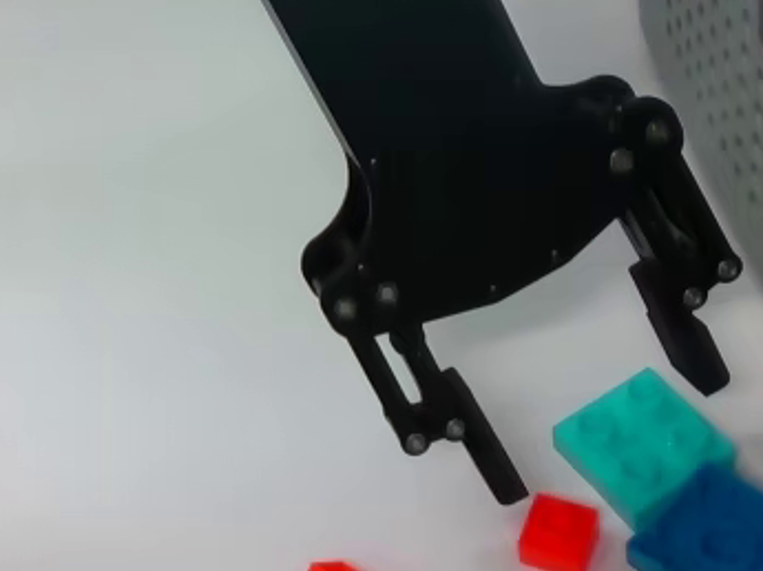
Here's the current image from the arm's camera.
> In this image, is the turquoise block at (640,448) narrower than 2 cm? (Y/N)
N
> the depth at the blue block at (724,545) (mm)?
308
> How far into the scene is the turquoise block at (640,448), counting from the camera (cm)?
32.9
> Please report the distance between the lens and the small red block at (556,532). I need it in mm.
323
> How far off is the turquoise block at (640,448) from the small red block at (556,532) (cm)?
3.0
